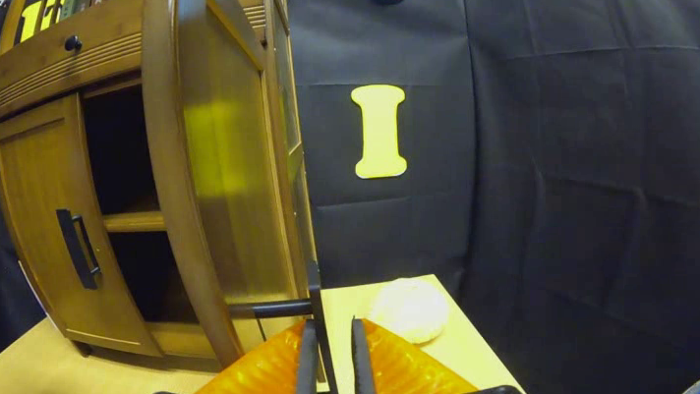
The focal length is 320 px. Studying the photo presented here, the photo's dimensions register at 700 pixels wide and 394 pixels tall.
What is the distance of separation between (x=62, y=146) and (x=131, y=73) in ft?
0.312

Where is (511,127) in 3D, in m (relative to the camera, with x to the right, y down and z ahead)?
(0.475, -0.222, 0.812)

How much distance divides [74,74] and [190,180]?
8.84 inches

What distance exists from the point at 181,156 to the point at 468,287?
1.163 meters

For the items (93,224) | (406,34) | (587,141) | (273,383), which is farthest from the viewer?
(406,34)

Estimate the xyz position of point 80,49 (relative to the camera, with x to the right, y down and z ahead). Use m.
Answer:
(-0.223, -0.137, 0.161)

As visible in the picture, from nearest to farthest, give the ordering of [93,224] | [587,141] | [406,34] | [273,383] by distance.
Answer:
[273,383] < [93,224] < [587,141] < [406,34]

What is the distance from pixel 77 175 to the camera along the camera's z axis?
190 millimetres

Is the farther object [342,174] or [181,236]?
[342,174]

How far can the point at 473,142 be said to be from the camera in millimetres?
940

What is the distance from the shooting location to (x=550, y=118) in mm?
676

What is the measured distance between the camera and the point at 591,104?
0.546 m

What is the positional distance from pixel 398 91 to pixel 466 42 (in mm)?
352

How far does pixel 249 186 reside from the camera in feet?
0.521

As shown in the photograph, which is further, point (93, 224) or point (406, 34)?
point (406, 34)

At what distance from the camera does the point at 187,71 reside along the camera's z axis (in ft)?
0.263

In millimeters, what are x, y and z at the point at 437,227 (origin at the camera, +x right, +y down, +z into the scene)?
(276, 111, 967)

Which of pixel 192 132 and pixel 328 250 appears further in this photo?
pixel 328 250

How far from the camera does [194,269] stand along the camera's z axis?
88mm

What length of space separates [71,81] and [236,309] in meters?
0.249

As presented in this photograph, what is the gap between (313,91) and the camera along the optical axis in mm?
768

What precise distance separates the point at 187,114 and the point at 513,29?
3.148 ft

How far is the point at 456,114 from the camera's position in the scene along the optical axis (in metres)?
0.909
